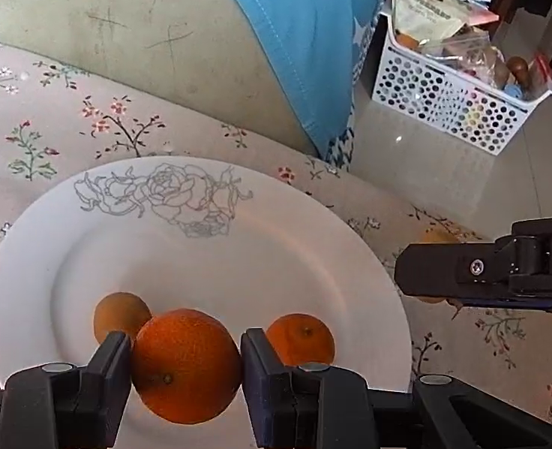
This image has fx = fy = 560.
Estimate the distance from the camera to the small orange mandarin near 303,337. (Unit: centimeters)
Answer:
Approx. 23.8 cm.
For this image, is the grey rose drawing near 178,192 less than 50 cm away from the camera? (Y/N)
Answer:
Y.
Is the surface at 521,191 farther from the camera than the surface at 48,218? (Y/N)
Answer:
Y.
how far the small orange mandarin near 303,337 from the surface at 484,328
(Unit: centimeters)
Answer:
Approx. 14.2 cm.
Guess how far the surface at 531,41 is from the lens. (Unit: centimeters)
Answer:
Approx. 230.0 cm.
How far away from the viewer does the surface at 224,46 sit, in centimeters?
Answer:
Approx. 34.8 cm.
